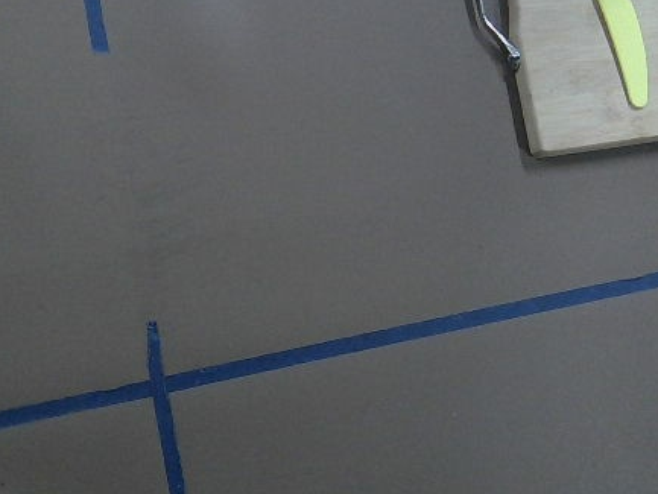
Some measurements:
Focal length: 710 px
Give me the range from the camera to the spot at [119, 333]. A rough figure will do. 42 centimetres
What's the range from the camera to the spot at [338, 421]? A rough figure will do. 43 centimetres
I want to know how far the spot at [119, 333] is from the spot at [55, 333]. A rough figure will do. 4 centimetres
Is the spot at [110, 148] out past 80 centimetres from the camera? no
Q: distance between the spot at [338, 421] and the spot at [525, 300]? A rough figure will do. 14 centimetres
